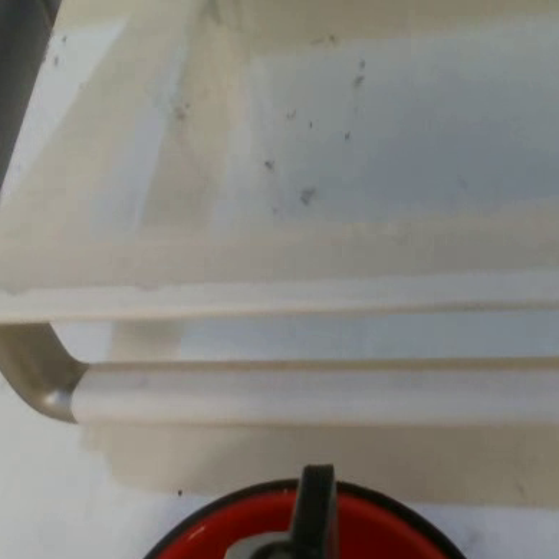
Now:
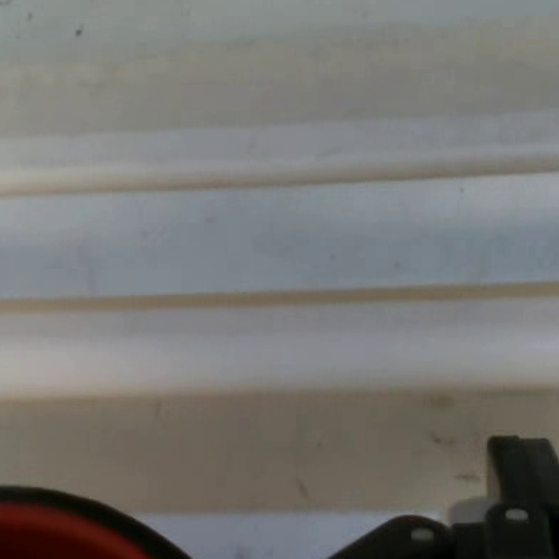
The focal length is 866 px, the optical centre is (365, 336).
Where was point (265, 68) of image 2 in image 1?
[490, 155]
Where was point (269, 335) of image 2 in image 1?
[508, 390]
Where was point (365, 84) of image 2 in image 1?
out of view
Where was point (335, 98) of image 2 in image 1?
[547, 178]
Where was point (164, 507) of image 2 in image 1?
[417, 498]
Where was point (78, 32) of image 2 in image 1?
[346, 131]
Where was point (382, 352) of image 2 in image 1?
out of view
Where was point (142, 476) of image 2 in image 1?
[400, 474]
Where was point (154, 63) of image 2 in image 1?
[403, 154]
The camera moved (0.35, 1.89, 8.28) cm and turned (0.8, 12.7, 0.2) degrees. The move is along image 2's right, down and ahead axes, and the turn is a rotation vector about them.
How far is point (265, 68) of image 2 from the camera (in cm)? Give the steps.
Same point in image 1: (490, 155)
Lens distortion: small
Without the rotation = (490, 155) rotated by (-0.8, -12.7, -0.2) degrees = (296, 169)
Disparity in y = 169 - 68 = 101 px
Pixels from centre = 169 - 336 = -167 px
Depth = (focal length * move down - pixels from centre * move ahead) / disparity = (866 * 1.89 - (-167) * 8.28) / 101 = (1636.74 - (-1382.76)) / 101 = 3019.5 / 101 = 29.9 cm
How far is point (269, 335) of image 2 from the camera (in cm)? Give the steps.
Same point in image 1: (508, 390)
Lens distortion: small
Without the rotation = (508, 390) rotated by (-0.8, -12.7, -0.2) degrees = (315, 401)
Disparity in y = 401 - 335 = 66 px
Pixels from centre = 401 - 336 = 65 px
Depth = (focal length * move down - pixels from centre * move ahead) / disparity = (866 * 1.89 - 65 * 8.28) / 66 = (1636.74 - 538.2) / 66 = 1098.54 / 66 = 16.6 cm
